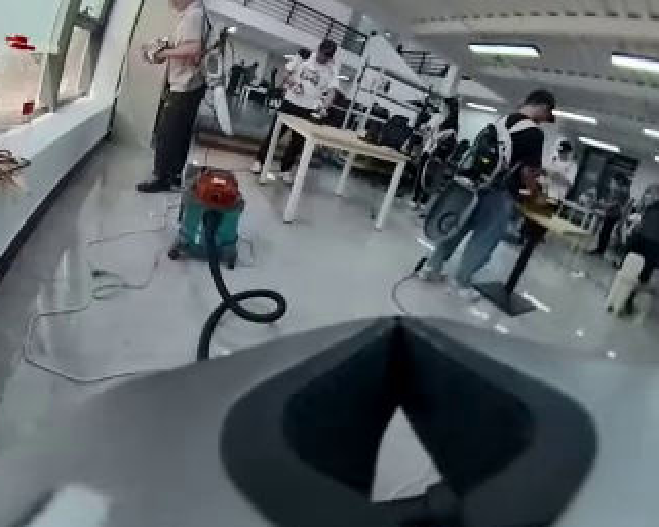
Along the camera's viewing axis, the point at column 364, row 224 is 2.9 m out.
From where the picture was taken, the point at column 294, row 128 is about 2.3 m away.
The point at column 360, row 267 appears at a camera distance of 2.1 m.
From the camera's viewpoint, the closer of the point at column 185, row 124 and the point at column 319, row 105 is the point at column 185, row 124.
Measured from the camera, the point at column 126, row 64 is 2.3 m away.
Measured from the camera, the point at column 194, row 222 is 1.6 m away.
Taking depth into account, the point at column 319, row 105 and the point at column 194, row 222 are 1.9 m apart.
